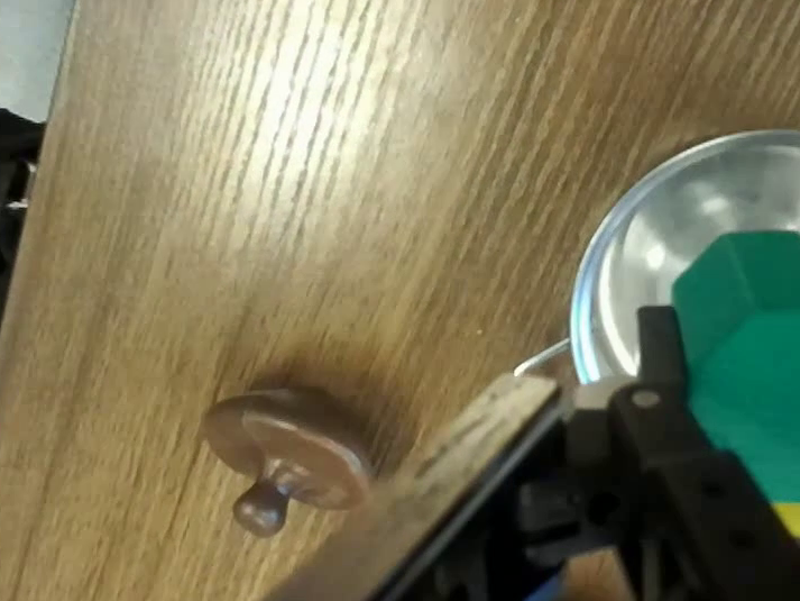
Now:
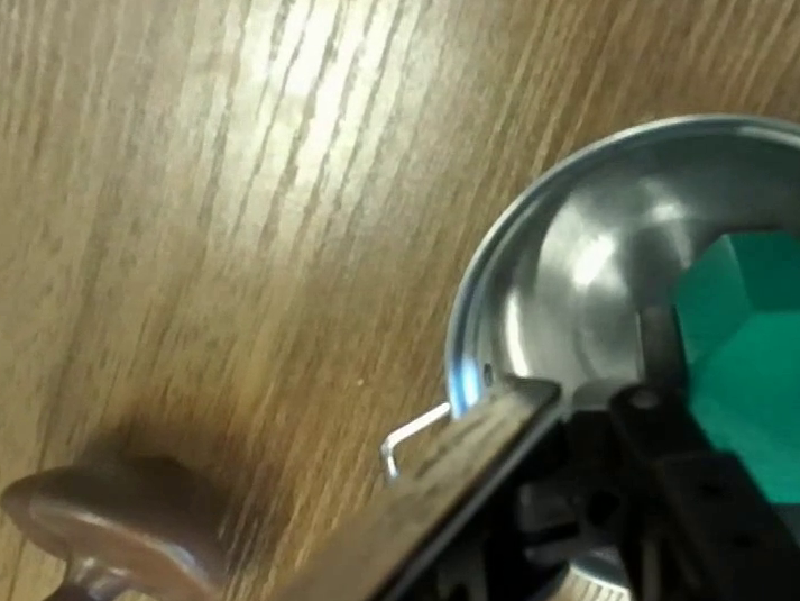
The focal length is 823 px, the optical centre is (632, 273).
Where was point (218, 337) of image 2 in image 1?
[369, 294]
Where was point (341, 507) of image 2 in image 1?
hidden
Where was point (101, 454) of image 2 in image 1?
[265, 387]
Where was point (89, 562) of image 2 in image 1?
[277, 462]
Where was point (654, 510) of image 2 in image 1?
on the gripper
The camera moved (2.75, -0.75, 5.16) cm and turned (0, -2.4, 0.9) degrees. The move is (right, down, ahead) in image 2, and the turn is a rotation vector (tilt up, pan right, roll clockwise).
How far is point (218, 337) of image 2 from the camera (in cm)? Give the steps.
In image 1: (369, 294)
Lens distortion: small
Without the rotation = (369, 294) rotated by (0, 2.4, -0.9) degrees = (407, 298)
Shift in x = 407 − 218 = 189 px
Pixels from centre = 407 − 632 = -225 px
Depth = (focal length × move right − pixels from centre × move ahead) ÷ shift = (823 × 2.75 − (-225) × 5.16) ÷ 189 = (2263.25 − (-1161)) ÷ 189 = 3424.25 ÷ 189 = 18.1 cm
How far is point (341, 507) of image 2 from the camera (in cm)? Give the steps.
In image 1: hidden, so can't triangulate
Estimated depth ≈ 19.6 cm
